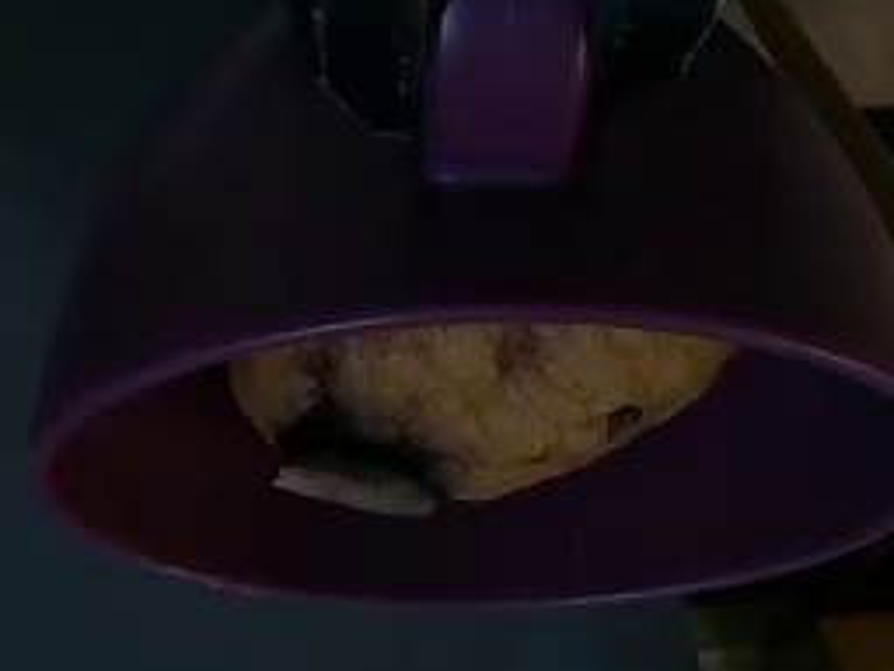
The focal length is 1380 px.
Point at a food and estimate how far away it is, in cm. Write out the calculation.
Pixel: (389, 421)
Edge pixels: (259, 431), (688, 402)
Size in the image = √((688 - 259)² + (431 - 402)²) = 430 px
True size ≈ 4.9 cm
Distance from the camera = focal length · true size / size in the image = 1380 · 4.9 / 430 = 15.7 cm
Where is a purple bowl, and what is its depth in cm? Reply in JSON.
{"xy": [707, 214], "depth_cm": 9.6}
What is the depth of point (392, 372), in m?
0.152
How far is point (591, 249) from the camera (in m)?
0.091
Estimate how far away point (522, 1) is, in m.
0.085
